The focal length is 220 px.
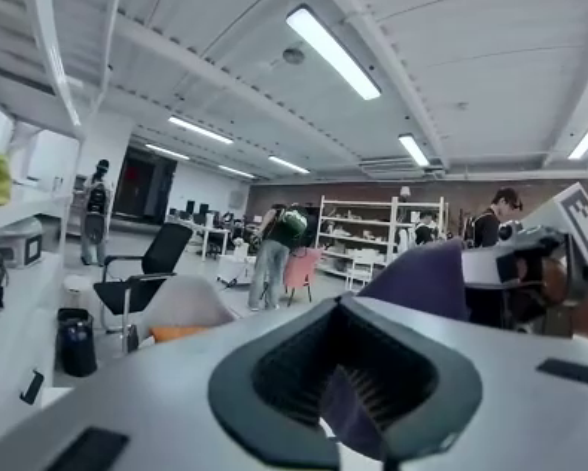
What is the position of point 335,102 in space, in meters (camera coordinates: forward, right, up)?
(2.686, 0.535, 1.818)

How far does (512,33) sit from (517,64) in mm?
435

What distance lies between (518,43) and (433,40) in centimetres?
80.5

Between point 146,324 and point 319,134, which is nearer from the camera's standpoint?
point 146,324

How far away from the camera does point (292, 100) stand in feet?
9.422

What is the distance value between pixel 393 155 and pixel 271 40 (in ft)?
10.972

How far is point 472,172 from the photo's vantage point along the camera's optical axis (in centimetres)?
348.3

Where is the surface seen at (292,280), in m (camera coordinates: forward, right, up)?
(3.153, -0.026, -0.627)

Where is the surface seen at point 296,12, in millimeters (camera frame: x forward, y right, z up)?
(1068, -41, 1474)

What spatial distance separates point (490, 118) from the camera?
206.2 centimetres

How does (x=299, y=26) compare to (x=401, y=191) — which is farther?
(x=401, y=191)

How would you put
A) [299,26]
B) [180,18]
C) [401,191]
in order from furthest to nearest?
[401,191], [180,18], [299,26]

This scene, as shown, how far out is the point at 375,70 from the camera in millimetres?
1887

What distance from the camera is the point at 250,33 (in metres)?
1.694

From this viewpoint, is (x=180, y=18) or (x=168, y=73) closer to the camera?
(x=180, y=18)

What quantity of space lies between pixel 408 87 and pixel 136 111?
196.47 inches

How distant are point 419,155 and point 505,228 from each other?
11.786 feet

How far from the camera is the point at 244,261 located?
11.842ft

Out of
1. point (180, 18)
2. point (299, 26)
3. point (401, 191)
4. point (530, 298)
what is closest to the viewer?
point (530, 298)

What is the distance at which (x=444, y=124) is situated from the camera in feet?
8.418

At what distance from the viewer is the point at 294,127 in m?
3.428

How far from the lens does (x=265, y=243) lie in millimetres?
2737

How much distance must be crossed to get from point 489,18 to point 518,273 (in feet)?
7.287
